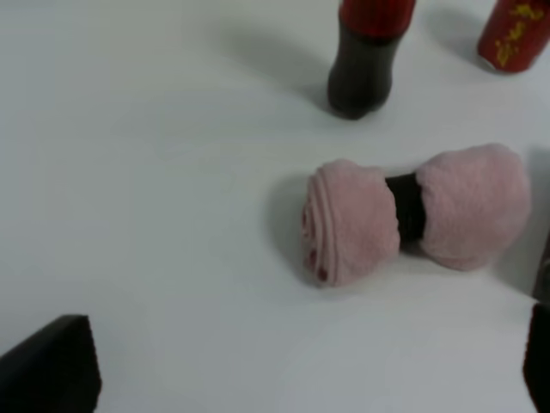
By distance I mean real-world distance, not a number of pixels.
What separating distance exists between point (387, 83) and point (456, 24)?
0.167 metres

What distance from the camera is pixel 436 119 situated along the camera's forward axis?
20.45 inches

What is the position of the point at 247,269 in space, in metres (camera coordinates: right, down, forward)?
(-0.027, 0.051, 0.437)

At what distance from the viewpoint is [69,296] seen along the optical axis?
0.420m

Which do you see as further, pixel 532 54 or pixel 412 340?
pixel 532 54

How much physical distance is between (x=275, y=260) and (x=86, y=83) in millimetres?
265

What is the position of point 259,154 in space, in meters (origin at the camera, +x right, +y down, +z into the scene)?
(-0.020, -0.052, 0.492)

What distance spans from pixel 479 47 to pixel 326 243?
12.10 inches

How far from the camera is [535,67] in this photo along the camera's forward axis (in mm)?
557

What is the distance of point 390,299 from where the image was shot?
1.410ft

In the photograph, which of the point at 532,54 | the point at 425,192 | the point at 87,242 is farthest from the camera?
the point at 532,54

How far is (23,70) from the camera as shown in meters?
0.529

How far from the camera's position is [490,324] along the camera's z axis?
0.424m

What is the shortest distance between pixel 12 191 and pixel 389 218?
32.6cm

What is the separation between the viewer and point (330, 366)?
15.85 inches

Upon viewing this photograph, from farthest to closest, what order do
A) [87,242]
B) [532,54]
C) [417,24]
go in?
[417,24]
[532,54]
[87,242]

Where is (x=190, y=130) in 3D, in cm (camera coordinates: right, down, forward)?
(-8.6, -7.6, 50.1)

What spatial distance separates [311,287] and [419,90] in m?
0.243

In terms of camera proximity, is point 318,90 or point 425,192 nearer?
point 425,192

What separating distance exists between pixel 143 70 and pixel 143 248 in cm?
19.8

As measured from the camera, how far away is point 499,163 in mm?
401

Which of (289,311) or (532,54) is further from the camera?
(532,54)

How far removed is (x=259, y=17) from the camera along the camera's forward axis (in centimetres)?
57.4
